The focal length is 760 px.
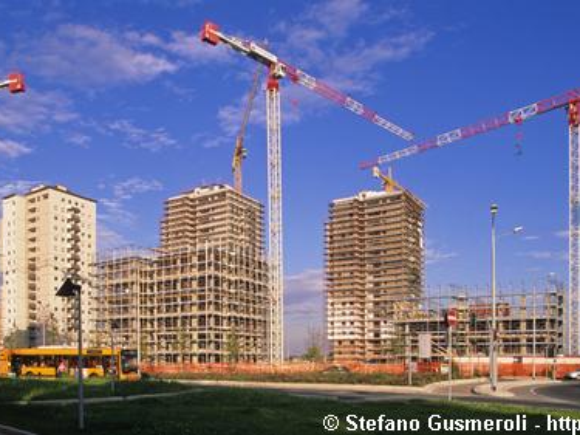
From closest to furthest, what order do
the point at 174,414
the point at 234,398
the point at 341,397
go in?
the point at 174,414, the point at 234,398, the point at 341,397

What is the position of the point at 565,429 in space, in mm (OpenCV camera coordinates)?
(6978, 5389, 19730)

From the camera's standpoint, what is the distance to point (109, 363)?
63031mm

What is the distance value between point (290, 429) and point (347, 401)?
41.2ft

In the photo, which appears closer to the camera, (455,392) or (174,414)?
(174,414)

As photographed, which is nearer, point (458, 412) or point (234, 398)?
point (458, 412)

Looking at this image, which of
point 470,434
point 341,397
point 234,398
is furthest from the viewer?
point 341,397

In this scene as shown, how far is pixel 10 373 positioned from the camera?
67.9 m

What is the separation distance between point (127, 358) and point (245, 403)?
38382mm

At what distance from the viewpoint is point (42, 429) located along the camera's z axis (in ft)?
67.8

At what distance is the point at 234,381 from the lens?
6182 cm

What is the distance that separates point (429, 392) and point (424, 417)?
22981 millimetres

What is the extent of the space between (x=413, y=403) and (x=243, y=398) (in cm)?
692

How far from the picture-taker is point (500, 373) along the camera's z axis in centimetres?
7506

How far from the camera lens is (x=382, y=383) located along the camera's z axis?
2103 inches

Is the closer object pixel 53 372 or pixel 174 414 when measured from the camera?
pixel 174 414

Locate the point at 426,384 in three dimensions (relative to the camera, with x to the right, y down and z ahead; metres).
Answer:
(9.14, 11.27, 51.87)

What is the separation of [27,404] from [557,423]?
18.7 meters

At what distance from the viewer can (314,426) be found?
20.1 meters

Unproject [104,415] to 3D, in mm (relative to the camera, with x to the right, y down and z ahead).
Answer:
(-5817, 6213, 23652)

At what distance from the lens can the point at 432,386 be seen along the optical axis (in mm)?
50878

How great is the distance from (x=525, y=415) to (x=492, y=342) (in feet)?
90.4

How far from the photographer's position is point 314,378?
2344 inches
